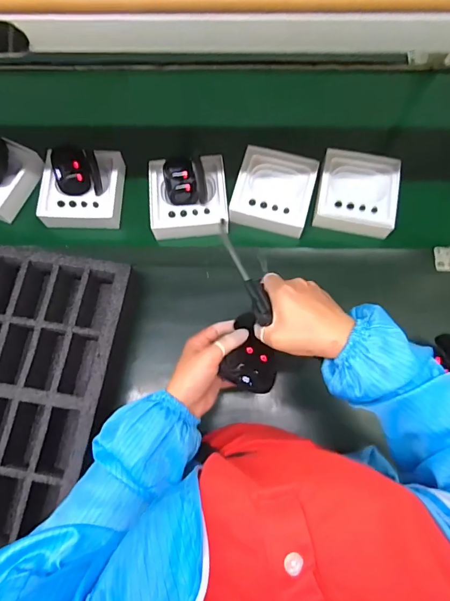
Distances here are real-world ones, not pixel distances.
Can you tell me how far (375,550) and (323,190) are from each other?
1.946 feet

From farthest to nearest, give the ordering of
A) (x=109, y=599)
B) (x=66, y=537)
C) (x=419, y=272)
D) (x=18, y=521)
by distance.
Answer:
(x=419, y=272), (x=18, y=521), (x=66, y=537), (x=109, y=599)

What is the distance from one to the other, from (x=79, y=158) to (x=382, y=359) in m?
0.615

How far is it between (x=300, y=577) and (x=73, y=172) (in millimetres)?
698

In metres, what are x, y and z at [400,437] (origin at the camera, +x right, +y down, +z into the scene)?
(0.170, 0.133, 0.381)

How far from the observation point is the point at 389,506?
0.809 feet

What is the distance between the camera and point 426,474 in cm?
36.7

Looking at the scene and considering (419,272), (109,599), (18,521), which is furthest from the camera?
(419,272)

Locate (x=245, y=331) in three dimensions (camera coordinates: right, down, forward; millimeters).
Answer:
(24, 37, 460)

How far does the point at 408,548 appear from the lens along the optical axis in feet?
0.725

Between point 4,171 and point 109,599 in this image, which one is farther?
point 4,171

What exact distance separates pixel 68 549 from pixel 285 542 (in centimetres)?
20.6

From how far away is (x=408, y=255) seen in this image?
2.259ft

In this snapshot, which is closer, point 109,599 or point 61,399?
point 109,599

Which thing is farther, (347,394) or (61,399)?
(61,399)

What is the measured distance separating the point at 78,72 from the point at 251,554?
0.916 m

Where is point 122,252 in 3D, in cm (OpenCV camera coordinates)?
(-18.4, -8.5, 70.0)

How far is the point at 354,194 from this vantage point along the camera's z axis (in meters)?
0.702

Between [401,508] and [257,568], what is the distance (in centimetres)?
9.7

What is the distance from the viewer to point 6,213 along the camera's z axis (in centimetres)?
71.7

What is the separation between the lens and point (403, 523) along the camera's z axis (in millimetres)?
235

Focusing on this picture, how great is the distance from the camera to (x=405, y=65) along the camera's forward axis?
829 millimetres

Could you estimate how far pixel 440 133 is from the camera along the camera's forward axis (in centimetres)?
95.3
